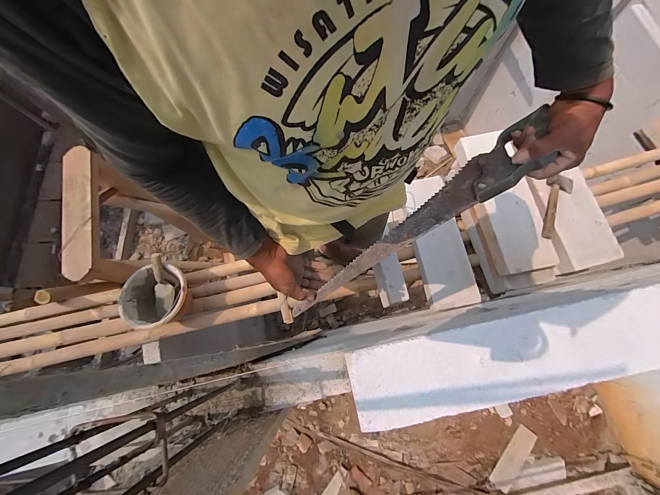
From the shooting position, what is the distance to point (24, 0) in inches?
4.90

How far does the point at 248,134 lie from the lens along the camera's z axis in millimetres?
190

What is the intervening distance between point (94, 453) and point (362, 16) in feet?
1.034

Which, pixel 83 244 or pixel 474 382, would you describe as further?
pixel 83 244

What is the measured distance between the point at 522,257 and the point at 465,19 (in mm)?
1157

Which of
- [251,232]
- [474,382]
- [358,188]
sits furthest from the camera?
[251,232]

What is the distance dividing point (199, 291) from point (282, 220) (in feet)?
3.551

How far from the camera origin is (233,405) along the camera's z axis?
0.448 metres

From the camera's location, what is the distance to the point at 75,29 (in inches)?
5.45

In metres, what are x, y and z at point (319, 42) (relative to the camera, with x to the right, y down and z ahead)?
(-0.006, -0.110, 0.150)

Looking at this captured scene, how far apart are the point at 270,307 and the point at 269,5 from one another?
1232 millimetres

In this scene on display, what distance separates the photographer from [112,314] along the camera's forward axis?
1.341 meters

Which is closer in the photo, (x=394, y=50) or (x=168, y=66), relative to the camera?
(x=168, y=66)

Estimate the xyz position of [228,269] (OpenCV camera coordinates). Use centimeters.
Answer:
(-50.2, 10.9, 139.3)

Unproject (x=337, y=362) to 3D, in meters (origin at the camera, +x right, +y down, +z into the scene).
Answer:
(0.012, 0.190, 0.465)

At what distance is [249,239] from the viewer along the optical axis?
1.478ft

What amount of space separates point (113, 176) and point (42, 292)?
560mm

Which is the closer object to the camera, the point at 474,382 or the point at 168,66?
the point at 168,66

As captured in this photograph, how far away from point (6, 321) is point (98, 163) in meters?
0.878

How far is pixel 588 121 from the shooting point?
359 millimetres

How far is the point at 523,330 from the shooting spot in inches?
10.93

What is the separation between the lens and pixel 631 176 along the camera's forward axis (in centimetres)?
160.0

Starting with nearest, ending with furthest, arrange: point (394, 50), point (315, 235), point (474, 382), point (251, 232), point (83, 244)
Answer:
point (394, 50) < point (474, 382) < point (251, 232) < point (315, 235) < point (83, 244)
